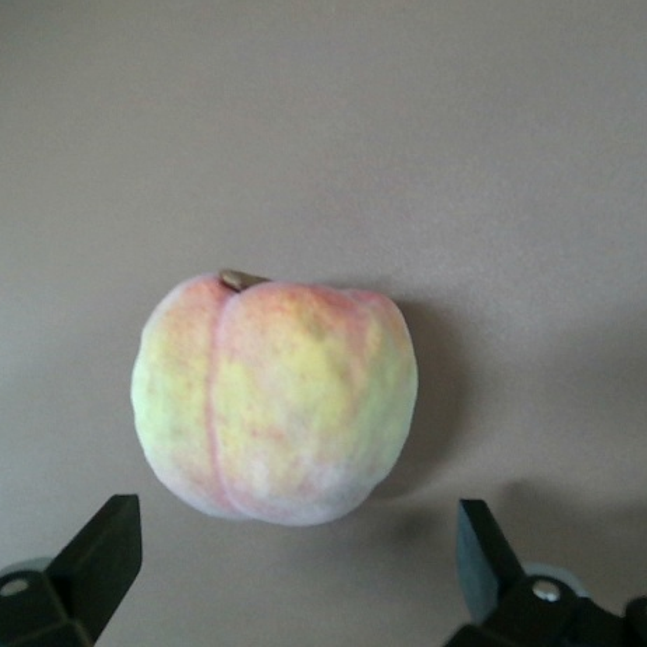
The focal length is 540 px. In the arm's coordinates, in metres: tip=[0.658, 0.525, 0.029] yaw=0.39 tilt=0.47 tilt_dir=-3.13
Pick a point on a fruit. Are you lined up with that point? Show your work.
Fruit: pixel (275, 388)
Spot straight below the gripper: (339, 489)
Error right in the image ≈ 0.014 m (measured parallel to the ground, though from here the point appears left of the landing spot)
Error up in the image ≈ 0.041 m
Image right, in the arm's axes = (cos(yaw), sin(yaw)) = (cos(0.39), sin(0.39)) = (0.925, 0.380)
Image up, in the arm's axes = (-sin(yaw), cos(yaw)) = (-0.380, 0.925)
Move = error right · image right + error up · image up = 0.014 · (0.925, 0.380) + 0.041 · (-0.380, 0.925) = (-0.003, 0.043) m
Target = tip + move = (0.658, 0.525) + (-0.003, 0.043) = (0.655, 0.568) m
Distance to move = √((-0.003)² + 0.043²) = 0.043 m
Lined up (within 0.02 m)? 0.043 ≥ 0.02, so no
